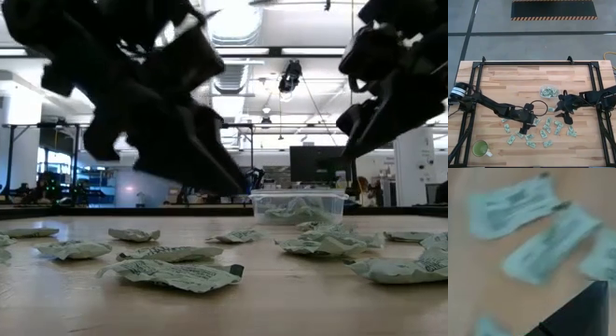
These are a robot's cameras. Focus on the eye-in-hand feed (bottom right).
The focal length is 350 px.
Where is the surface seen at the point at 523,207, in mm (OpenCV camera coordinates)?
(-5, -28, 235)

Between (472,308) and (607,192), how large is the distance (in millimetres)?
106

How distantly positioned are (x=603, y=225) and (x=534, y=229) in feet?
0.15

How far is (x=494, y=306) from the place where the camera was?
0.22 m

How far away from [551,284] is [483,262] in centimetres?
4.8

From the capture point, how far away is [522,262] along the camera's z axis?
21.8 centimetres

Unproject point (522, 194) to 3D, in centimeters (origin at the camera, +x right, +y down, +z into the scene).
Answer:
(-0.5, -3.7, 23.9)

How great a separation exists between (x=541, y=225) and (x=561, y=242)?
23mm

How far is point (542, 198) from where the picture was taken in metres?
0.23

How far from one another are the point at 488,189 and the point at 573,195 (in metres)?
0.06

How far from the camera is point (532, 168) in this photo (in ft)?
0.82

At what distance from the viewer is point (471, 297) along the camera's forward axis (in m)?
0.23

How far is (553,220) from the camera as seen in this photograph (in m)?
0.23

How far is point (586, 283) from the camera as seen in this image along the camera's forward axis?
0.20 m

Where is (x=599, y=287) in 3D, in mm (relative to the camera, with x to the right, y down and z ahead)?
(19, 10, 99)

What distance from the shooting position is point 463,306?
0.23m

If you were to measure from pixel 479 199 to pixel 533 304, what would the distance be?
83 mm

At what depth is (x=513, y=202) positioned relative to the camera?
23.9cm
